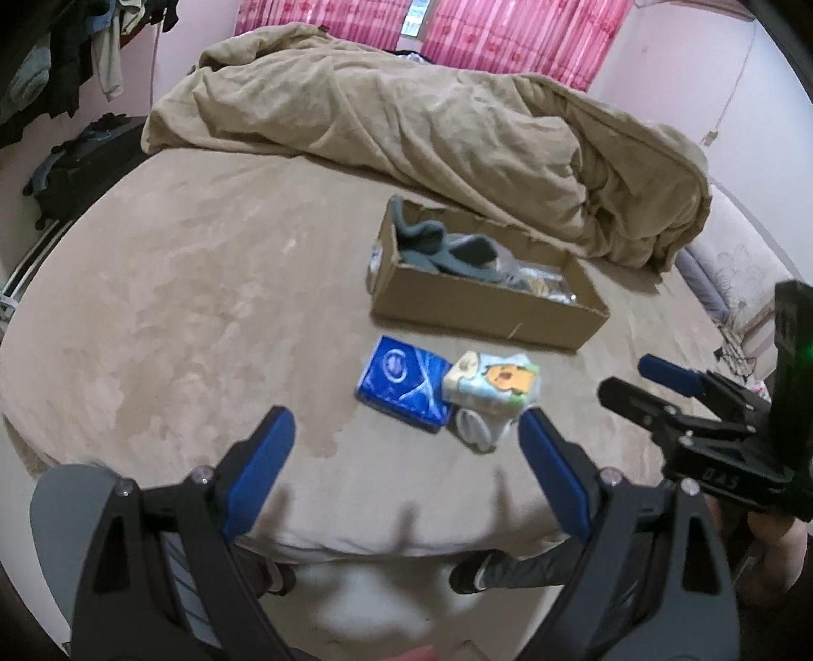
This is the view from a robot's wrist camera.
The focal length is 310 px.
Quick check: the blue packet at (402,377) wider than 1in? yes
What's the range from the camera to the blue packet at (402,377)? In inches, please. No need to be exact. 9in
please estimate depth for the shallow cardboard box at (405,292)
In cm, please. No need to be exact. 26cm
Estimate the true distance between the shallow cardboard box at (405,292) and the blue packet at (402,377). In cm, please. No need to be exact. 7cm
